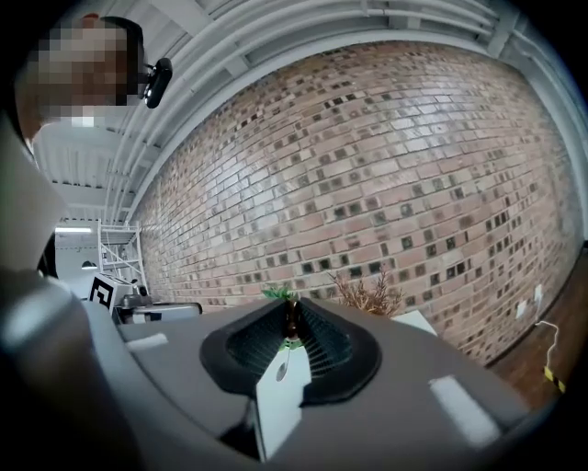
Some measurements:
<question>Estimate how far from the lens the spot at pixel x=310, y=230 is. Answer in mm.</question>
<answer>Roughly 568 mm.</answer>
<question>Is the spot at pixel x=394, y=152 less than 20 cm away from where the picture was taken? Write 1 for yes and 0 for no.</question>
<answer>0</answer>
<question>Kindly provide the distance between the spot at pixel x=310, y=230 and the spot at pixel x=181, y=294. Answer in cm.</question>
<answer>Estimated: 122.1 cm.</answer>
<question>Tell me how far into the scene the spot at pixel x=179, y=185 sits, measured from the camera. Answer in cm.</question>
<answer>93.4 cm, roughly.</answer>
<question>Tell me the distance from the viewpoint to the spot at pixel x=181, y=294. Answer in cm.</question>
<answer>The camera is 92.9 cm from the spot at pixel x=181, y=294.</answer>
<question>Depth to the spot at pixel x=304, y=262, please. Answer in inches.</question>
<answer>22.7 in from the camera.</answer>
